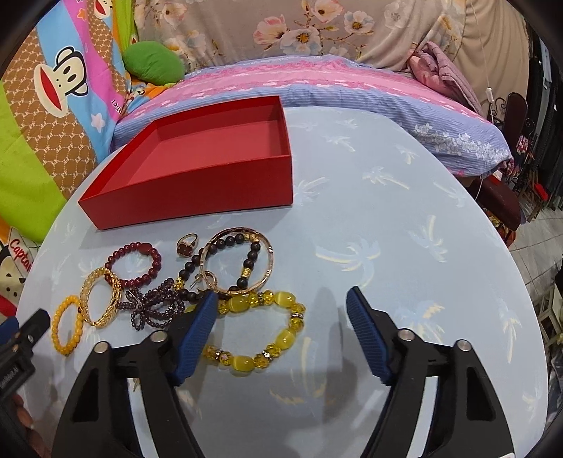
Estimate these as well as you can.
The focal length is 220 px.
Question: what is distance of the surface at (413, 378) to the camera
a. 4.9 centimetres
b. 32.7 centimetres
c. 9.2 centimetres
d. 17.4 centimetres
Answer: a. 4.9 centimetres

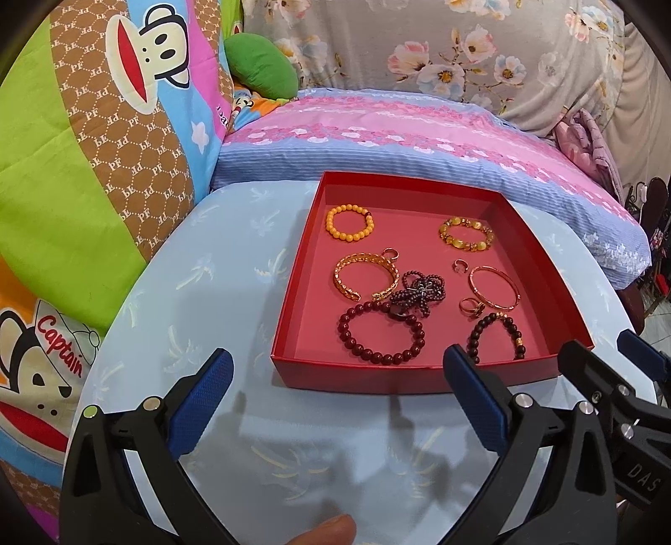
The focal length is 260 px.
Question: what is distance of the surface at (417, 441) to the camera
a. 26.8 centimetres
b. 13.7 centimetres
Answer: b. 13.7 centimetres

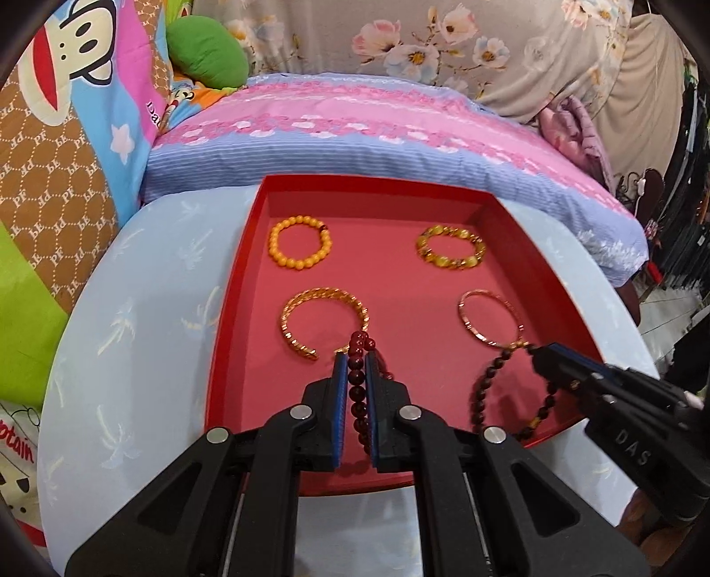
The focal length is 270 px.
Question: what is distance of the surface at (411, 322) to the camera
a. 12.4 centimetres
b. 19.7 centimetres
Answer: b. 19.7 centimetres

